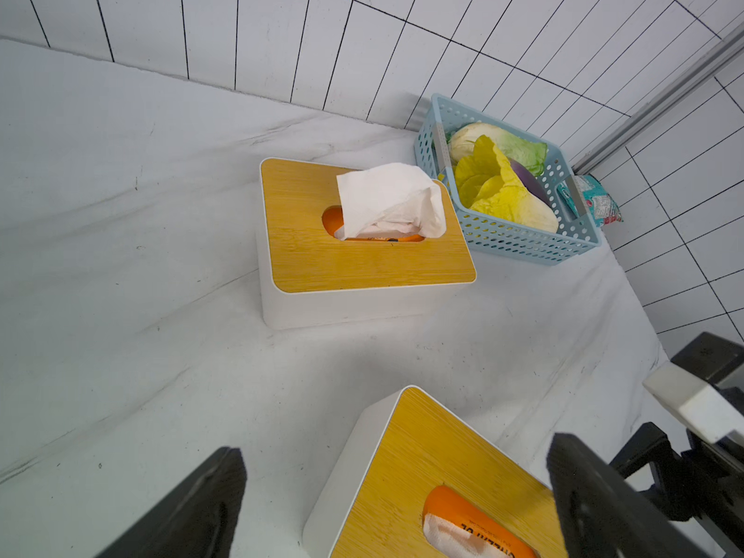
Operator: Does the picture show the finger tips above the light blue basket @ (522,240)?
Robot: No.
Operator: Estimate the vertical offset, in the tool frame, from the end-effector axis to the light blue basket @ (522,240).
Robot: 7.5 cm down.
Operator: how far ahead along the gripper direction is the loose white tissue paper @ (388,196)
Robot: About 20.6 cm.
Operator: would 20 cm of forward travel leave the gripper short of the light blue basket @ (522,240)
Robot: Yes.
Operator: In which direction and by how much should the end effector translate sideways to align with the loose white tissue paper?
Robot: 0.9 cm right.
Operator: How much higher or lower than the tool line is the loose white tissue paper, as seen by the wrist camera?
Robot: 2.5 cm up.
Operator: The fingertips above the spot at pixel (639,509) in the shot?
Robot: Yes.
